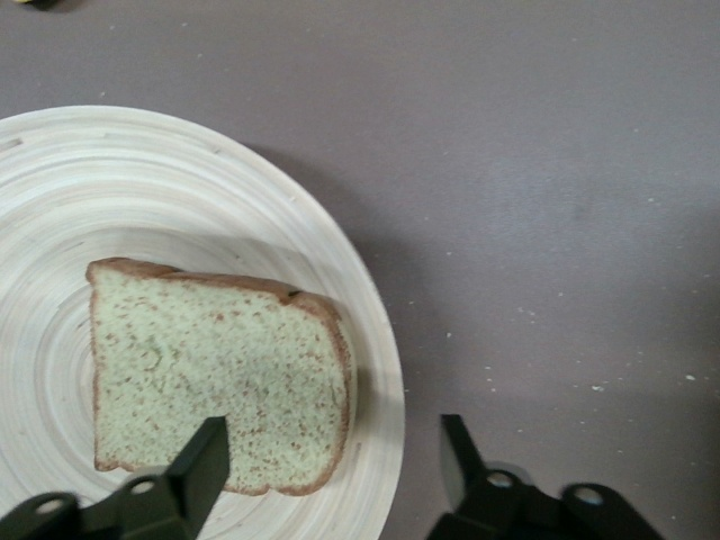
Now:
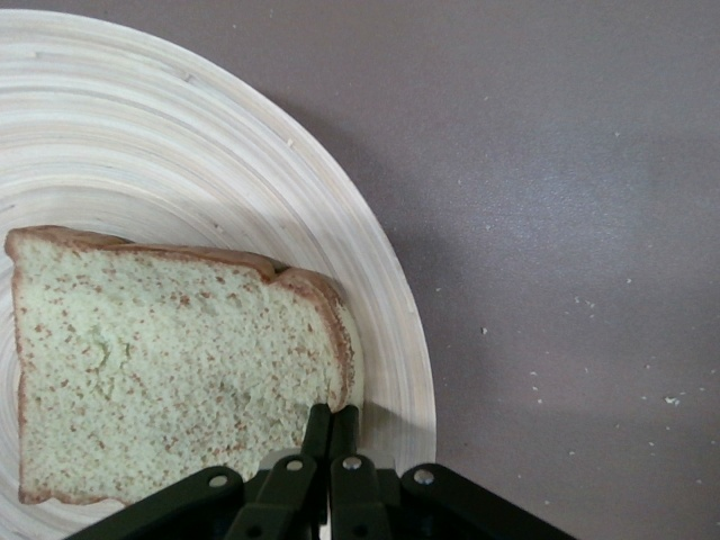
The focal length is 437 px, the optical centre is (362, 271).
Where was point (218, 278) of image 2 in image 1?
[246, 300]
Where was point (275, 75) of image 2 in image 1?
[281, 137]
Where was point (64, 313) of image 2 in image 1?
[128, 325]
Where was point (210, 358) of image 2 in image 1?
[239, 361]
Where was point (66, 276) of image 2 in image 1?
[131, 297]
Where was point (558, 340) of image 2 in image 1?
[506, 341]
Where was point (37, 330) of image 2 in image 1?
[108, 338]
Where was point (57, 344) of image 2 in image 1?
[123, 349]
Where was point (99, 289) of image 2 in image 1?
[155, 308]
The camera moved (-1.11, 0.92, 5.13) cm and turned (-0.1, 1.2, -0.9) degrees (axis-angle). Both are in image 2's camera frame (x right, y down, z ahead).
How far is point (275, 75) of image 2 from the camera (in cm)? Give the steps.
Match in image 1: (281, 137)
Lens distortion: small
Without the rotation = (281, 137) rotated by (0.1, -1.2, 0.9) degrees = (274, 134)
Shift in y = 134 − 75 = 59 px
Pixels from centre = 134 − 271 = -137 px
Depth = (focal length × move down − pixels from centre × move ahead) / shift = (437 × 0.92 − (-137) × 5.13) / 59 = (402.04 − (-702.81)) / 59 = 1104.85 / 59 = 18.7 cm
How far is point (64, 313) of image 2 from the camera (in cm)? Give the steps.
Match in image 1: (128, 325)
Lens distortion: small
Without the rotation = (128, 325) rotated by (0.1, -1.2, 0.9) degrees = (115, 321)
Shift in x = 115 − 64 = 51 px
Pixels from centre = 115 − 362 = -247 px
Depth = (focal length × move right − pixels from centre × move ahead) / shift = (437 × (-1.11) − (-247) × 5.13) / 51 = (-485.07 − (-1267.11)) / 51 = 782.04 / 51 = 15.3 cm
